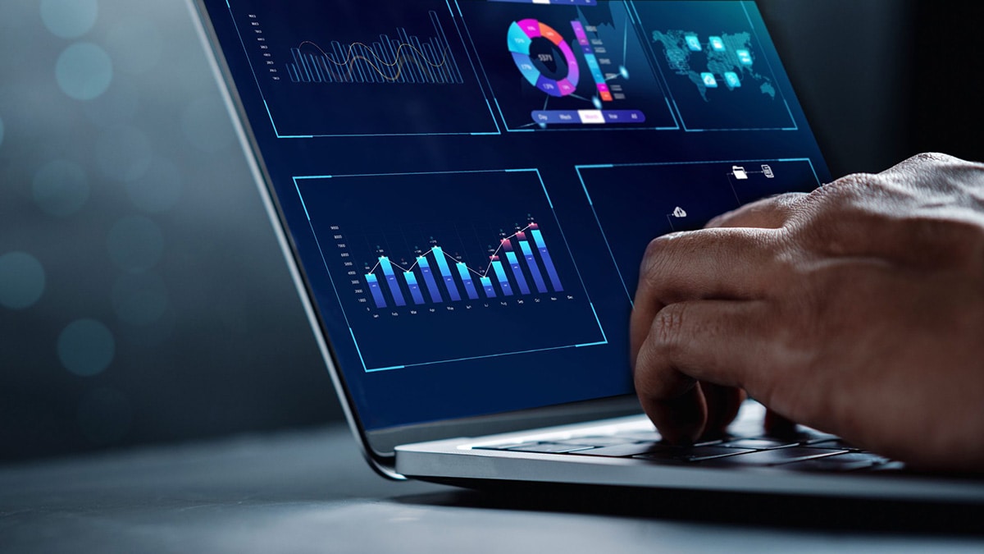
**Question:** depth of the laptop keyboard key at (776, 456)
[millimetres] Answer in a sentence.
**Answer:** The laptop keyboard key at (776, 456) sits 379 millimeters from the camera.

**Question:** depth of the laptop keyboard
[millimetres] Tell me briefly.
**Answer:** The laptop keyboard sits 393 millimeters from the camera.

**Question:** Please give distance of the laptop keyboard at (719, 451) from the laptop keyboard key at (776, 456). [millimetres] Answer in a sentence.
**Answer:** The Euclidean distance from the laptop keyboard at (719, 451) to the laptop keyboard key at (776, 456) measures 19 millimeters.

